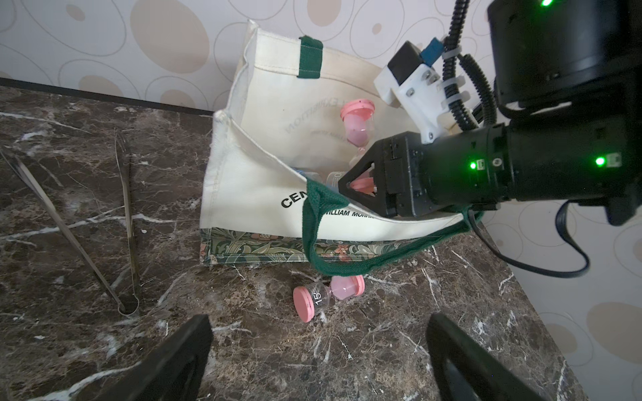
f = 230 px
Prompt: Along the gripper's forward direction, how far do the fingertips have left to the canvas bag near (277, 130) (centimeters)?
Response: About 23.4 cm.

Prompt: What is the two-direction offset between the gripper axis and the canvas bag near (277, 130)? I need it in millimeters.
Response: Left by 52 mm and up by 32 mm.

